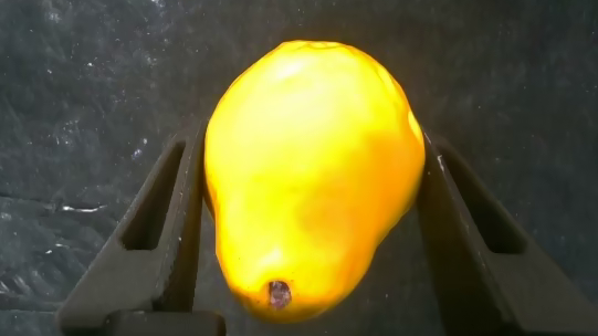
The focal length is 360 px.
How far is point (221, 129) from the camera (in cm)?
10.0
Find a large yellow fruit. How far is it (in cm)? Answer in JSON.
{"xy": [316, 155], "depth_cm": 8.5}
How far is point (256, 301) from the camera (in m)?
0.08
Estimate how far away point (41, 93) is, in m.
0.14
